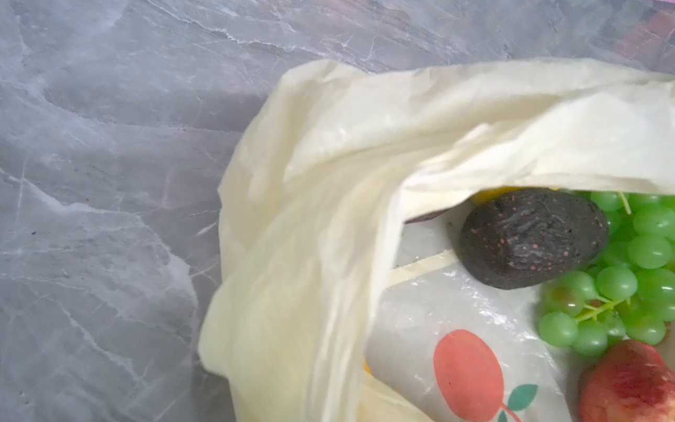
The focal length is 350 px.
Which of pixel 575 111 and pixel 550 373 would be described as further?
pixel 550 373

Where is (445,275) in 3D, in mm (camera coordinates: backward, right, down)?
(-212, 63, 37)

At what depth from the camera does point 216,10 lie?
0.269 m

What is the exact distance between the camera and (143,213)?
179 millimetres

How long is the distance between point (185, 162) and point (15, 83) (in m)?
0.104

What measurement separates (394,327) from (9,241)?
19.3 centimetres

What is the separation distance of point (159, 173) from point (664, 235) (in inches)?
11.21

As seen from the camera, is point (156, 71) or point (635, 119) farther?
point (156, 71)

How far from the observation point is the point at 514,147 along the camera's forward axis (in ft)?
0.295

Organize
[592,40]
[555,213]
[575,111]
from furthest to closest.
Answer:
[592,40], [555,213], [575,111]

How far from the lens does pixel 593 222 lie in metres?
0.201

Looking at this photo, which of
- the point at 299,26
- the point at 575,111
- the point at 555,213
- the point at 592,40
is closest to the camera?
the point at 575,111

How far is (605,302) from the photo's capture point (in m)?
0.212

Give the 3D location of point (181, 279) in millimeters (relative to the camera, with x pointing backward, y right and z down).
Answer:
(-169, -78, 32)

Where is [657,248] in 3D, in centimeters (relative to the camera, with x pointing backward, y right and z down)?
(-20.5, 17.6, 2.1)

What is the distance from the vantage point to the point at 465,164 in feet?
0.279

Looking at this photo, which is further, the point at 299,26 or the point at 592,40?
the point at 592,40

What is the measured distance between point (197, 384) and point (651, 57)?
533 mm

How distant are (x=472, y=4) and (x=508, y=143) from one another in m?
0.343

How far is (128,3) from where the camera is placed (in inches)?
9.75

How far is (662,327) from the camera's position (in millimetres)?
210

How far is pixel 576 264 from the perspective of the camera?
190 mm

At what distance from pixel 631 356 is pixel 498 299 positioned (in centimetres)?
6.7
